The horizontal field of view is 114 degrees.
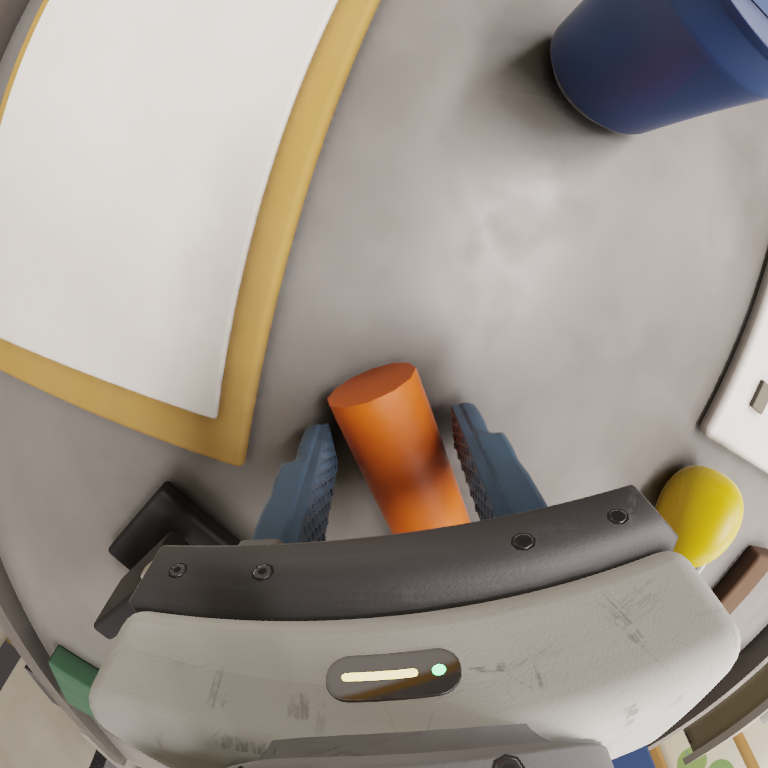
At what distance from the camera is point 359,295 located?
152 millimetres

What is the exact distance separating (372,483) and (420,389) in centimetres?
4.1

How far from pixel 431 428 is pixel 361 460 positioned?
0.029 meters

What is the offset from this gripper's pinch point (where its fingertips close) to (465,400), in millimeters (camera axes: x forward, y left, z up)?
(6, -32, 14)

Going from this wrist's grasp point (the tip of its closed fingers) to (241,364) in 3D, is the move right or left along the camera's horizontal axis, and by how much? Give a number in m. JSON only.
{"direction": "left", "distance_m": 0.063}

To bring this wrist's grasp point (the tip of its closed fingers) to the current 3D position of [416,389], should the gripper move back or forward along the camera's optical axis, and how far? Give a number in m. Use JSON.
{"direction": "back", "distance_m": 0.025}

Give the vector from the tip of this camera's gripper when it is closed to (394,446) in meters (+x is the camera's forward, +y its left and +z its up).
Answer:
(-0.027, 0.000, -0.001)

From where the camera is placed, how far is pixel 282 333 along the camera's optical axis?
15.7 cm

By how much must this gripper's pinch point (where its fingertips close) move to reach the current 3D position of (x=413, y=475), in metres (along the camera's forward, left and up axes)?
(-0.022, -0.007, -0.012)

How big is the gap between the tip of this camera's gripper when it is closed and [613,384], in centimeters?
11.1

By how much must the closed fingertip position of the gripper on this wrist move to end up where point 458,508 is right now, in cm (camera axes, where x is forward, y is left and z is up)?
(-0.7, -2.8, -3.1)

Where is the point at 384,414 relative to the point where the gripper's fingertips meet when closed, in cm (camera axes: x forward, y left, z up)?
(-3.1, 0.4, 1.1)

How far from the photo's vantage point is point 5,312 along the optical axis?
0.135 m

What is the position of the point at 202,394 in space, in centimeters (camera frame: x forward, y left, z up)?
(15.3, 7.8, -0.4)

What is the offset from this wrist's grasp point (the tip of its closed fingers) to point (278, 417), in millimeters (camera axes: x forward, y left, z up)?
(8, 52, 6)

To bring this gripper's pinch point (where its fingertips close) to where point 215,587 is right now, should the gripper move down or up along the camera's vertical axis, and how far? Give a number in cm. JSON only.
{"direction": "down", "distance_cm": 1.8}

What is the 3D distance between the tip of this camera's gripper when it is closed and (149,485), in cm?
14.2

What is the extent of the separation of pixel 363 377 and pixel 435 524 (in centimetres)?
6.7

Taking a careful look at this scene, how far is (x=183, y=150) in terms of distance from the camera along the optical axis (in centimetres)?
11.7

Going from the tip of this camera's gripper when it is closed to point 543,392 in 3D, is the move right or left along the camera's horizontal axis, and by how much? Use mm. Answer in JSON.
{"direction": "right", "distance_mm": 70}
